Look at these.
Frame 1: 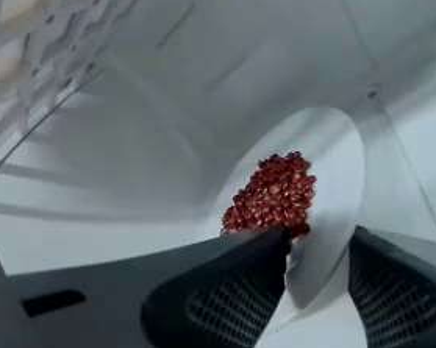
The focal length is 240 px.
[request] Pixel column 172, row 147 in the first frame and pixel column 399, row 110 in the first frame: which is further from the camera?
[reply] pixel column 172, row 147 in the first frame
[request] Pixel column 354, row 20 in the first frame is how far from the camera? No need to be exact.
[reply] 13 centimetres
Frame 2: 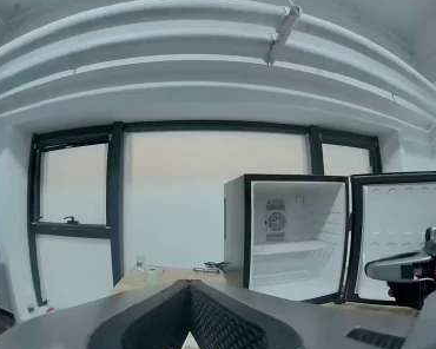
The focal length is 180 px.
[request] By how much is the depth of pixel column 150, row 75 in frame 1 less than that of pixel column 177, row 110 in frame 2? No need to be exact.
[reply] 102 centimetres
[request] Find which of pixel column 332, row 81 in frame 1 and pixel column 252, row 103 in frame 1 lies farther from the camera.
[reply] pixel column 252, row 103 in frame 1
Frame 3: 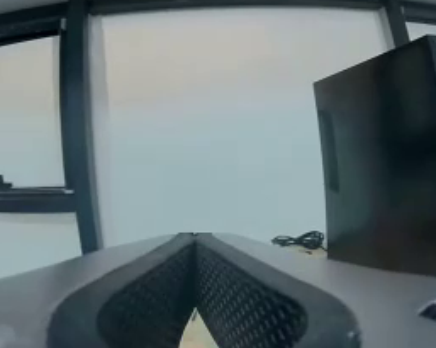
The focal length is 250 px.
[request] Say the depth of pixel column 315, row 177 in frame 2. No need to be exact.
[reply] 60 centimetres
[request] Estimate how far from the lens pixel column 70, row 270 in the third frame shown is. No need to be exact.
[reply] 8 centimetres
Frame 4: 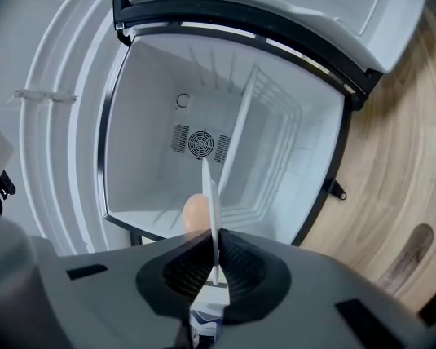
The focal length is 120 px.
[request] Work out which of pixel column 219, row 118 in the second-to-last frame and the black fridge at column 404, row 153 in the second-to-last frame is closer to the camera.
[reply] the black fridge at column 404, row 153 in the second-to-last frame
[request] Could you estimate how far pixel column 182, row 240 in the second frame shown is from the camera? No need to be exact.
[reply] 128 centimetres
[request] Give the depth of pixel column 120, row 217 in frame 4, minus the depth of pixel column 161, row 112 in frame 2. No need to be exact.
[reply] -102 centimetres
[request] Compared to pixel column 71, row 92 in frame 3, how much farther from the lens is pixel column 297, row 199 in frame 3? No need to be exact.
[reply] 27 centimetres
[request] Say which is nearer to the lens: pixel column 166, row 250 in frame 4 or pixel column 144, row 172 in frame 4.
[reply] pixel column 166, row 250 in frame 4
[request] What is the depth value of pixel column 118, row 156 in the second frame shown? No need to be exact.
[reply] 124 centimetres
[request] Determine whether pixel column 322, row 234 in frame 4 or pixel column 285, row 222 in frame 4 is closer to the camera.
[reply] pixel column 322, row 234 in frame 4
